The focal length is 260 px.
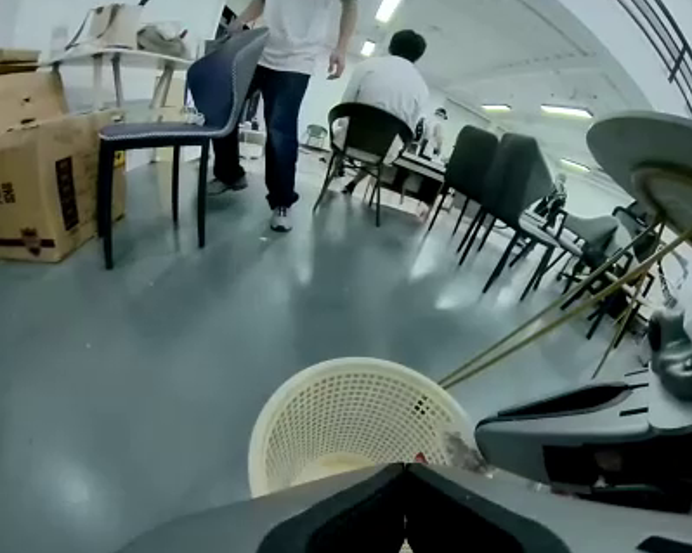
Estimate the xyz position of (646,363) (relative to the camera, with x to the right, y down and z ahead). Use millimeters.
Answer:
(2671, 641, 1317)

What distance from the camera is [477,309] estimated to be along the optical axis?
3.868 ft

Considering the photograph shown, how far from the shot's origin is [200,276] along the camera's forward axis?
2.946 ft

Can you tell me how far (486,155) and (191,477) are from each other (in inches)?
77.33

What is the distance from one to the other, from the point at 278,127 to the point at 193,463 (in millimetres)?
1299

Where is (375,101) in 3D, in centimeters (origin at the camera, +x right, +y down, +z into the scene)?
(12.4, -97.6, 137.4)

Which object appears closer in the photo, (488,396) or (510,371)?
(488,396)

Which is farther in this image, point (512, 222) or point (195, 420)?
point (512, 222)

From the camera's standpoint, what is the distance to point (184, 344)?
64.0cm

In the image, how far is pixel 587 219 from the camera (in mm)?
1437

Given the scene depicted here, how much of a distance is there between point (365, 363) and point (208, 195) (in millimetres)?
1663

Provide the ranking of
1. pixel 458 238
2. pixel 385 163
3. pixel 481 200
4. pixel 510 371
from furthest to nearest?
pixel 458 238, pixel 385 163, pixel 481 200, pixel 510 371

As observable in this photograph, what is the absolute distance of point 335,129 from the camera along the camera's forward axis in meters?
1.648

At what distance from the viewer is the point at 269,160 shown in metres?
1.292

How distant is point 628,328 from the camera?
1.912 m

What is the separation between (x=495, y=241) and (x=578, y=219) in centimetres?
119.0

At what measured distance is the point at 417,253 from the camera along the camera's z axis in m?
1.580

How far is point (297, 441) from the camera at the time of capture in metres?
0.328

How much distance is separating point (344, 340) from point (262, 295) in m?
0.318

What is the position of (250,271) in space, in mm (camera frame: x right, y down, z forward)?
(-354, -25, 992)

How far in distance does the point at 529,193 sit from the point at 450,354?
0.900 metres

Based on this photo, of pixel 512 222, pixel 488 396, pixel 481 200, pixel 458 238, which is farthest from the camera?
pixel 458 238
